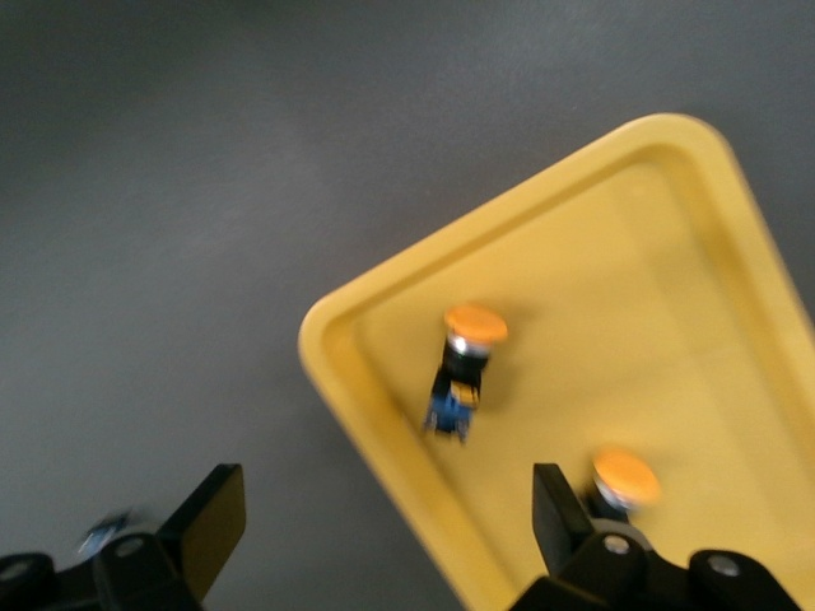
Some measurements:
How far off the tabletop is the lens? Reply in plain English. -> The camera is 30.5 cm above the tabletop.
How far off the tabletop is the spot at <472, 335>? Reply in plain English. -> Relative to the tabletop, the height of the spot at <472, 335> is 4.0 cm.
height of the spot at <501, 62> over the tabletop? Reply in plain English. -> The spot at <501, 62> is 0.0 cm above the tabletop.
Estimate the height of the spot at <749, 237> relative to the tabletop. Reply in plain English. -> Measured up from the tabletop, the spot at <749, 237> is at 2.5 cm.
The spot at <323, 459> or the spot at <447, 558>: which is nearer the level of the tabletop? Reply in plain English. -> The one that's lower is the spot at <323, 459>.
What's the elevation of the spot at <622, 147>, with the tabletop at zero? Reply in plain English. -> Relative to the tabletop, the height of the spot at <622, 147> is 2.9 cm.
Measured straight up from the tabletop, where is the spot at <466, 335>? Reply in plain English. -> Measured up from the tabletop, the spot at <466, 335> is at 4.0 cm.
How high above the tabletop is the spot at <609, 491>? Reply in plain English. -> The spot at <609, 491> is 3.3 cm above the tabletop.
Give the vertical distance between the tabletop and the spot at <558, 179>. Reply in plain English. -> Measured up from the tabletop, the spot at <558, 179> is at 3.1 cm.
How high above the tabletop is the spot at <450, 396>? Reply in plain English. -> Relative to the tabletop, the height of the spot at <450, 396> is 3.9 cm.
